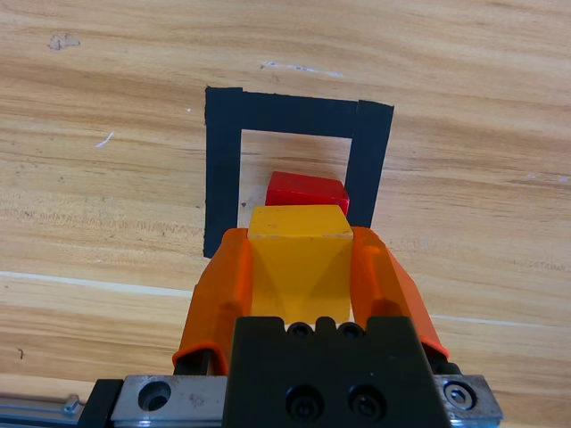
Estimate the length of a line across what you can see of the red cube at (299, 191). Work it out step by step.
Physical span ≈ 4.0 cm
Edges: (267, 187), (348, 198)
Span in the image = √((348 − 267)² + (198 − 187)²) = 82 px
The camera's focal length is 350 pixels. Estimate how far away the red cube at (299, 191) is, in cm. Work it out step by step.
Depth = focal length × physical span / span in the image = 350 × 4.0 / 82 = 17.1 cm
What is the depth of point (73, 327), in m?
0.25
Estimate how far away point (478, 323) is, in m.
0.24
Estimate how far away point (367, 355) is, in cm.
7.4
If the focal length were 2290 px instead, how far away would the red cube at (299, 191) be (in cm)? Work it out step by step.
Depth = focal length × physical span / span in the image = 2290 × 4.0 / 82 = 111.7 cm
